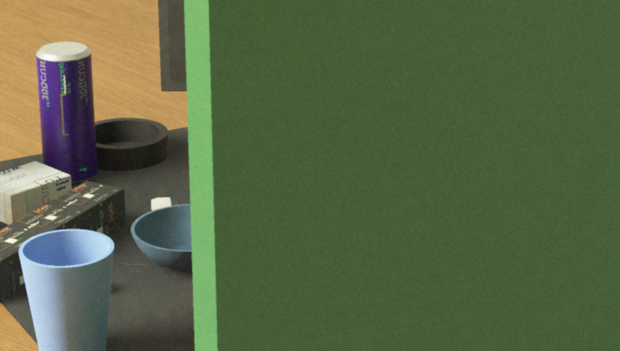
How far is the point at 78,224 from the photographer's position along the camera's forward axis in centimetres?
149.7

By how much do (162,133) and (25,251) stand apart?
443mm

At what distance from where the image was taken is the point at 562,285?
1079 millimetres

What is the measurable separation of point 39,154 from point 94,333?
474 mm

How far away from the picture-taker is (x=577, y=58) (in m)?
1.02

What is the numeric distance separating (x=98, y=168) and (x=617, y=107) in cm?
75.5

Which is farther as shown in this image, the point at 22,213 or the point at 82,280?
the point at 22,213

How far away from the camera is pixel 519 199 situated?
102.5 centimetres

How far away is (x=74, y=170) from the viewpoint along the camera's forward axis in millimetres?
1650

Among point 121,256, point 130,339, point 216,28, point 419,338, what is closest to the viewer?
point 216,28

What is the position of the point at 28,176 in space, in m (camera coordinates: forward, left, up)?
(1.593, 0.266, -0.001)

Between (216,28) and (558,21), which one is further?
(558,21)

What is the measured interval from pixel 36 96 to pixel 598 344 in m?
0.96

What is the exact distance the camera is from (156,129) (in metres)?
1.75

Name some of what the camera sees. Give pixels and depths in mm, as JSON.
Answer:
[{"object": "can", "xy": [67, 110], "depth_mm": 1626}]

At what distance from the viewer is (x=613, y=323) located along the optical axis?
44.47 inches

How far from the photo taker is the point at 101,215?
5.013 feet

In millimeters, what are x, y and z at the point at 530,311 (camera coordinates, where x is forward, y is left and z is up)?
(1064, -140, -86)
